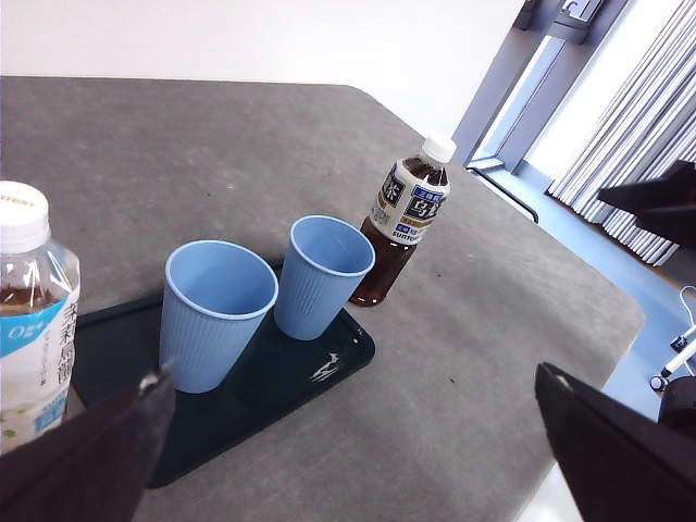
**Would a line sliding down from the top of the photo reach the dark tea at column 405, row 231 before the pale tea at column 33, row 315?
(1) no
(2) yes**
2

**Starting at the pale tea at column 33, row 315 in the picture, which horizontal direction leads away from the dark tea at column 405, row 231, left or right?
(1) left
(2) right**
1

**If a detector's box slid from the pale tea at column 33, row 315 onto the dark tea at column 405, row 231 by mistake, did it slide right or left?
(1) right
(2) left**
1

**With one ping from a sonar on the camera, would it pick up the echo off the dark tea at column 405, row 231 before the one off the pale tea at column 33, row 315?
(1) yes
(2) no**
2

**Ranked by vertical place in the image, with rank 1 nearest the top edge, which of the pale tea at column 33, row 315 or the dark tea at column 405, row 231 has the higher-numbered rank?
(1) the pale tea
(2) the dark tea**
1

